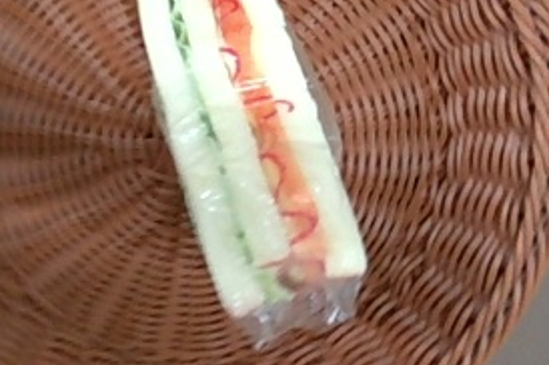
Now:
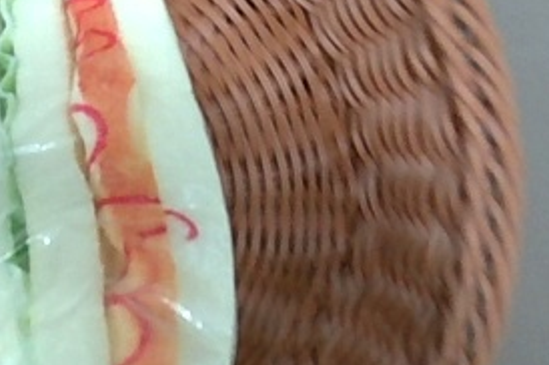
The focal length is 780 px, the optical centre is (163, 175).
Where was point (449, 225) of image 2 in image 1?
[522, 131]
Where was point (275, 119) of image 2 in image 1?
[381, 67]
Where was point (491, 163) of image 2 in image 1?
out of view
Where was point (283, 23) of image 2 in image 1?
out of view
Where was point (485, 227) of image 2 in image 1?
out of view
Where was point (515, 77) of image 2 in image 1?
out of view
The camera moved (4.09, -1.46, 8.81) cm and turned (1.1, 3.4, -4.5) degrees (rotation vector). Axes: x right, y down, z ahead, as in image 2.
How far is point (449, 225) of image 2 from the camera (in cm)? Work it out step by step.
Match in image 1: (522, 131)
Lens distortion: small
With the camera's turn undone = (522, 131) rotated by (-1.1, -3.4, 4.5) degrees = (469, 173)
Disparity in y = 173 − 225 = -52 px
Pixels from centre = 173 − 175 = -2 px
Depth = (focal length × move down − pixels from centre × move ahead) / disparity = (780 × (-1.46) − (-2) × 8.81) / (-52) = (-1138.8 − (-17.62)) / (-52) = -1121.18 / (-52) = 21.6 cm
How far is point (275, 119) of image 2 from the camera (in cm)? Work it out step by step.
Match in image 1: (381, 67)
Lens distortion: small
With the camera's turn undone = (381, 67) rotated by (-1.1, -3.4, 4.5) degrees = (339, 99)
Disparity in x = 339 − 275 = 64 px
Pixels from centre = 339 − 163 = 176 px
Depth = (focal length × move right − pixels from centre × move ahead) / disparity = (780 × 4.09 − 176 × 8.81) / 64 = (3190.2 − 1550.56) / 64 = 1639.64 / 64 = 25.6 cm
